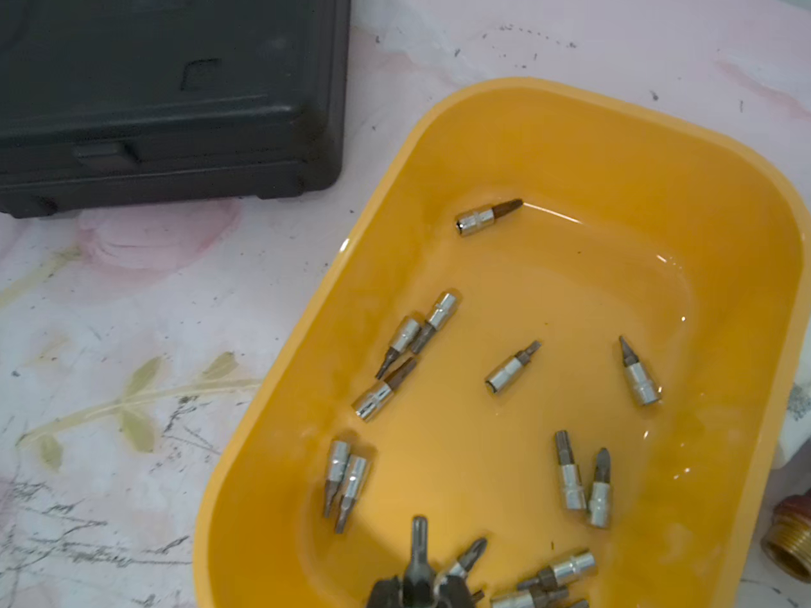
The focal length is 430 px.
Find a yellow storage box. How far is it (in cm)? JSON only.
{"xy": [591, 104], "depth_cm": 18.6}
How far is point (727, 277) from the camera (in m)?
0.192
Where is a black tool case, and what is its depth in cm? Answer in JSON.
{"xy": [123, 79], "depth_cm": 21.9}
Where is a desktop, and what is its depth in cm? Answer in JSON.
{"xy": [2, 353], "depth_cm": 25.5}
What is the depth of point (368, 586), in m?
0.195
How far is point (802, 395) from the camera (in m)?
0.166
